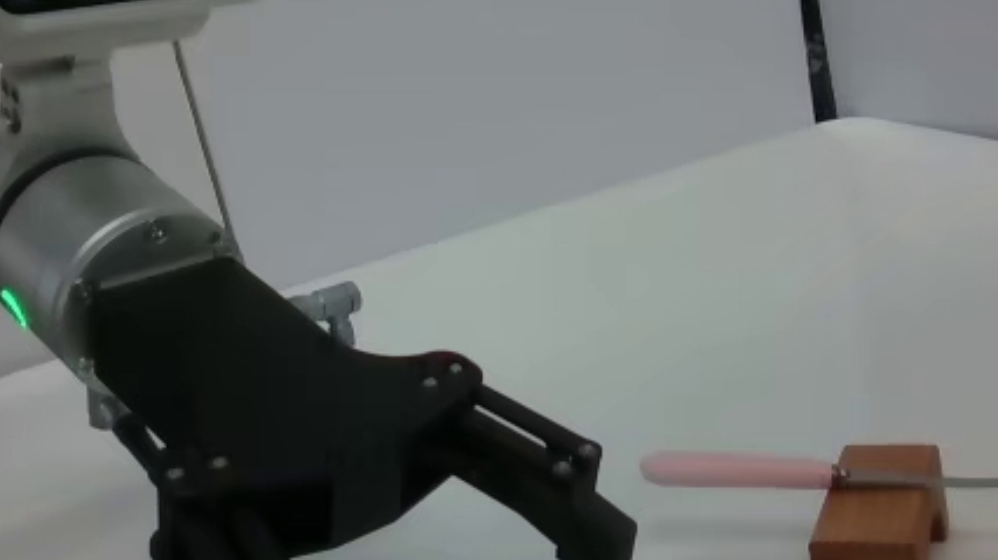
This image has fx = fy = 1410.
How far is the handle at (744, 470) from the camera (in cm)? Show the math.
Physical size: about 6.3 cm
Endpoints: (642, 468), (832, 472)
Size in pixels = sqrt((832 - 642)^2 + (472 - 468)^2) = 190 px
Depth = focal length * physical size / size in pixels = 1410 * 6.3 / 190 = 46.8 cm
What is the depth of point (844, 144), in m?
0.931
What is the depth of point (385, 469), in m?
0.341
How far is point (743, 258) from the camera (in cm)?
75.2
